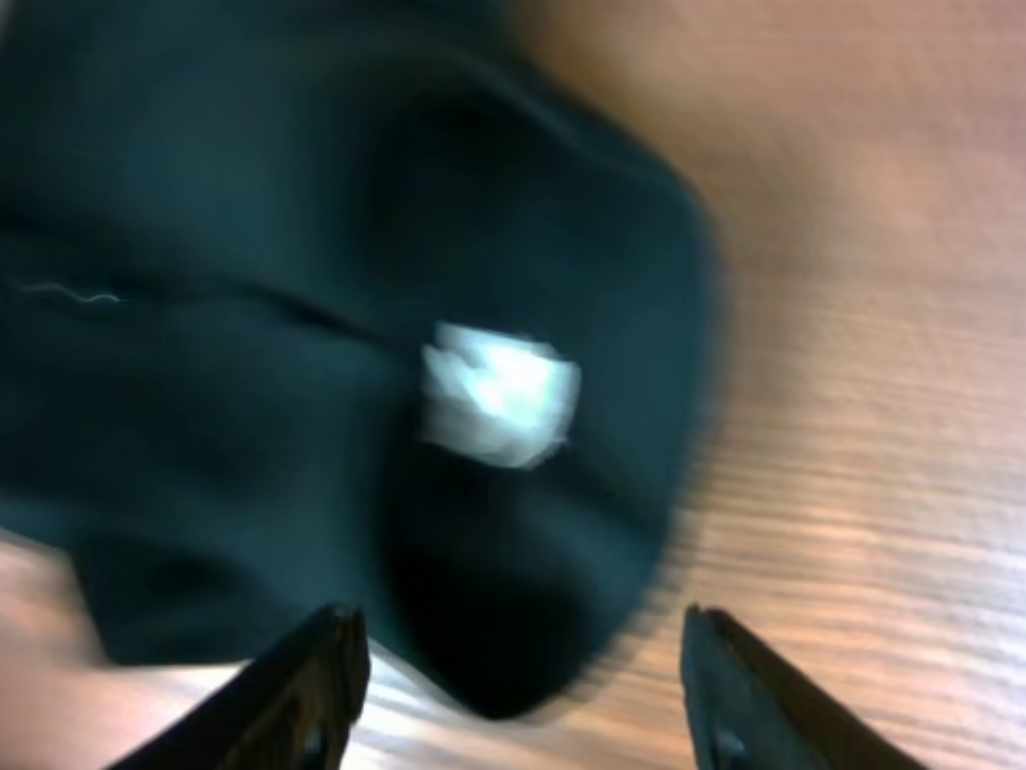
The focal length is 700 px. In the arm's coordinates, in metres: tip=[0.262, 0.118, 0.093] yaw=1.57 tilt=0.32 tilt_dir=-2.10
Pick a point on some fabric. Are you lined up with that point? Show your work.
Fabric: pixel (276, 182)
Going straight down, the gripper lands at: (626, 419)
Error right in the image ≈ -0.102 m
Error up in the image ≈ 0.061 m
Image right, in the arm's axes = (cos(yaw), sin(yaw)) = (cos(1.57), sin(1.57)) = (0.001, 1.000)
Image up, in the arm's axes = (-sin(yaw), cos(yaw)) = (-1.000, 0.001)
Move = error right × image right + error up × image up = -0.102 × (0.001, 1.000) + 0.061 × (-1.000, 0.001) = (-0.061, -0.102) m
New position = tip + move = (0.262, 0.118) + (-0.061, -0.102) = (0.201, 0.016) m
Distance to move = √((-0.061)² + (-0.102)²) = 0.119 m
Lined up (within 0.02 m)? 0.119 ≥ 0.02, so no
